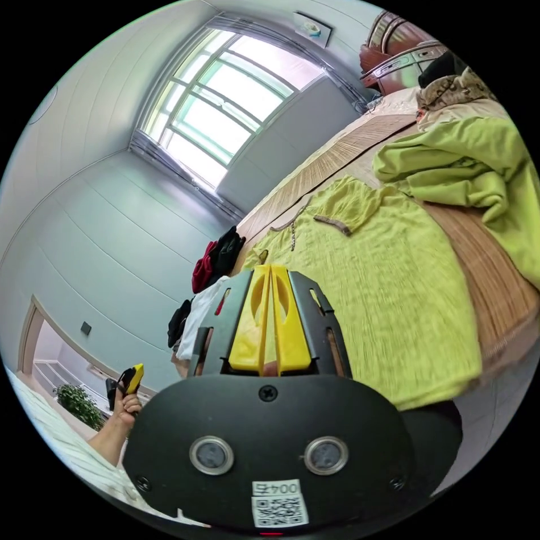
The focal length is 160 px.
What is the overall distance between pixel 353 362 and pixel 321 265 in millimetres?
260

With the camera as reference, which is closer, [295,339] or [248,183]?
[295,339]

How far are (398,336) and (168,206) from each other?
3.281m

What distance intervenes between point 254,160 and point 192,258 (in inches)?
77.06

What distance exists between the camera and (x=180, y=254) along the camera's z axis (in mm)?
2309

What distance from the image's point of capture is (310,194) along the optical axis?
2.585 ft

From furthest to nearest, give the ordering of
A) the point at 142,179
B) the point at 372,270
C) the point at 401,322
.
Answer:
the point at 142,179 > the point at 372,270 > the point at 401,322

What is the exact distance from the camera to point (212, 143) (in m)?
2.285

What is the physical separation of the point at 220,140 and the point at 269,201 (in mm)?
1959

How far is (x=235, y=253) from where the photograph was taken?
3.817 feet

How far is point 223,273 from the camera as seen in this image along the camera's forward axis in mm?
1126

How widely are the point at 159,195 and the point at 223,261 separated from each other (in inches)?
98.81

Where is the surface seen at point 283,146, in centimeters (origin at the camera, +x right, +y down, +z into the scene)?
(21.4, -196.9, 210.6)

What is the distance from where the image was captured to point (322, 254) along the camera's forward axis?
0.434 m

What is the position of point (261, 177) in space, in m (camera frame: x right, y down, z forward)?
(-0.151, -1.645, 2.549)

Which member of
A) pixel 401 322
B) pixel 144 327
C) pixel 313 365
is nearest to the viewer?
pixel 313 365

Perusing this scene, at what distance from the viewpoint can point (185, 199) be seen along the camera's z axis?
273.5 centimetres

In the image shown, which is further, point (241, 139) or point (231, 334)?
point (241, 139)

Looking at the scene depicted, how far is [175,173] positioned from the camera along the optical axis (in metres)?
2.532

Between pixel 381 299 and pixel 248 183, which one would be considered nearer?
pixel 381 299

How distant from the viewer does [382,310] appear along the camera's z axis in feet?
0.704

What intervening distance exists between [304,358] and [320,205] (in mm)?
648

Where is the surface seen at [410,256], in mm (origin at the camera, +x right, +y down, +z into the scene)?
(253, -27, 219)
